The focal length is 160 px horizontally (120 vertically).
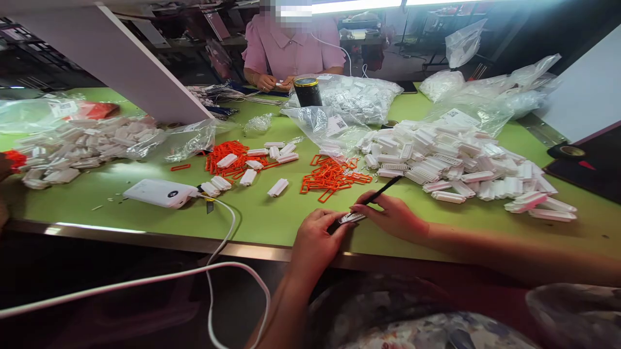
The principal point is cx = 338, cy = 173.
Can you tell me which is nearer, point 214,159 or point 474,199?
point 474,199

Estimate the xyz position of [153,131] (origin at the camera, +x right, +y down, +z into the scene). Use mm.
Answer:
(-630, -191, 539)

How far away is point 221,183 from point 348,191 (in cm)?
29.5

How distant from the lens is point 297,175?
15.54 inches

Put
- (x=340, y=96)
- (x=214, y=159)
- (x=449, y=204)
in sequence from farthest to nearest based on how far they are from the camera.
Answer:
(x=340, y=96) → (x=214, y=159) → (x=449, y=204)

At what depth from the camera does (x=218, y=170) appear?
0.418 meters

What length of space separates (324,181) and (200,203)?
0.953ft

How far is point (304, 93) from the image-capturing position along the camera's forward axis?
16.30 inches

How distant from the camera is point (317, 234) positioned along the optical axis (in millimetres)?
236

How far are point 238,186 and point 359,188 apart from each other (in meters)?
0.288

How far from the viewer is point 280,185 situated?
1.142ft

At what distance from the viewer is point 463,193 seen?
32.0cm

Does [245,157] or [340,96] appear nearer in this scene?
[245,157]

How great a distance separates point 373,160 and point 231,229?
0.351 m

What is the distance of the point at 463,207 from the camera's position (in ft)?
1.027

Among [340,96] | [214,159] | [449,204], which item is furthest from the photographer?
[340,96]

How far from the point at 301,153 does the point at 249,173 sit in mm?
148

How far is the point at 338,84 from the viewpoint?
1.861 ft

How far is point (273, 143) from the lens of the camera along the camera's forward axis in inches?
18.09

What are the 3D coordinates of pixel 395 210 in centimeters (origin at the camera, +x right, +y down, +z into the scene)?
(8.6, 7.3, 23.8)

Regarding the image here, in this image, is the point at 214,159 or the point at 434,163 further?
the point at 214,159

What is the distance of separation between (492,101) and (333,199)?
24.68 inches

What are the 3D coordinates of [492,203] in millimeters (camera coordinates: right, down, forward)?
(309, 78, 317)
